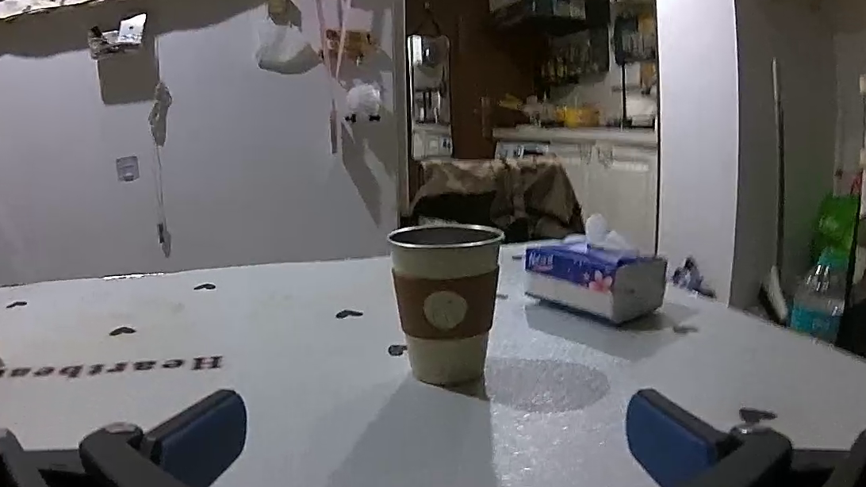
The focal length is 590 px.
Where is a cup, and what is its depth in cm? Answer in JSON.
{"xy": [443, 265], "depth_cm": 40.2}
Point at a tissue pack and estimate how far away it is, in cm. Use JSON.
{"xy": [615, 286], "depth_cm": 52.0}
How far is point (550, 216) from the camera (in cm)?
156.0
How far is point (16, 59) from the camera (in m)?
1.131
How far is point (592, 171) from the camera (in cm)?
256.9
